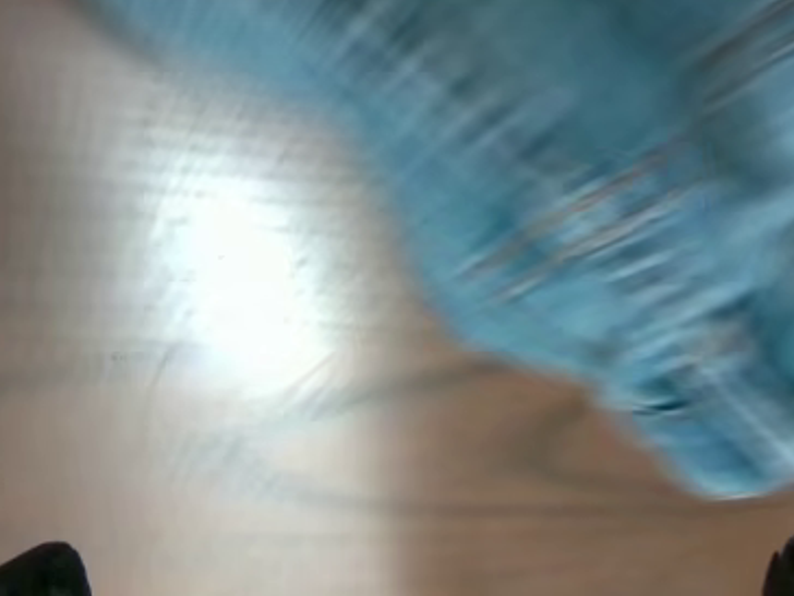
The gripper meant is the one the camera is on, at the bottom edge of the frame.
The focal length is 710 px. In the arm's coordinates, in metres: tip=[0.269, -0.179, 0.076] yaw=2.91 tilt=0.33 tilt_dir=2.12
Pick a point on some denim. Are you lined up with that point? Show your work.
Denim: pixel (740, 142)
Going straight down, the gripper lands at: (335, 232)
Error right in the picture: about 0.099 m
Error up in the picture: about 0.013 m
Picture right, in the arm's axes = (cos(yaw), sin(yaw)) = (cos(2.91), sin(2.91)) = (-0.973, 0.230)
Picture up, in the arm's axes = (-sin(yaw), cos(yaw)) = (-0.230, -0.973)
Move = error right * picture right + error up * picture up = 0.099 * (-0.973, 0.230) + 0.013 * (-0.230, -0.973) = (-0.099, 0.010) m
Goal = tip + move = (0.269, -0.179) + (-0.099, 0.010) = (0.170, -0.169) m
Distance to move = sqrt((-0.099)^2 + 0.010^2) = 0.100 m
Lined up (within 0.02 m)? 0.100 >= 0.02, so no
